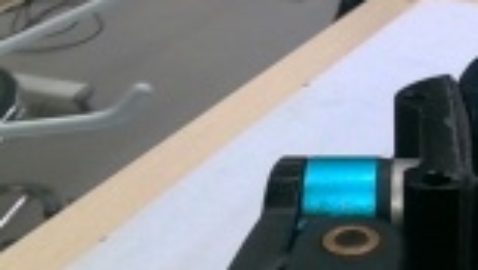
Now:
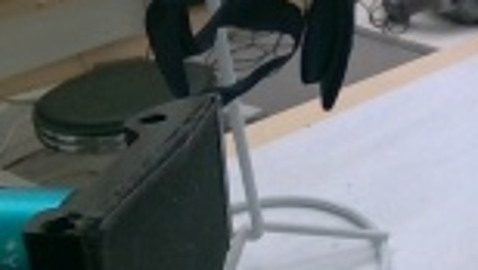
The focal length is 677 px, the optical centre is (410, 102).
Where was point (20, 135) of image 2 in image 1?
out of view
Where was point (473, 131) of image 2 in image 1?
hidden
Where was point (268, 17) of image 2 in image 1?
moved
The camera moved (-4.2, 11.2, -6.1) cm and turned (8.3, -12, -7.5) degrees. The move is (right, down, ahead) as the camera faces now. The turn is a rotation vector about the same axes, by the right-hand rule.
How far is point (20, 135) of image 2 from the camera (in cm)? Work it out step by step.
Match in image 1: out of view, so can't triangulate
Estimated depth ≈ 207.1 cm
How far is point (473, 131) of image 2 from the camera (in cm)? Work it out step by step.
Match in image 1: hidden, so can't triangulate
Estimated depth ≈ 47.6 cm
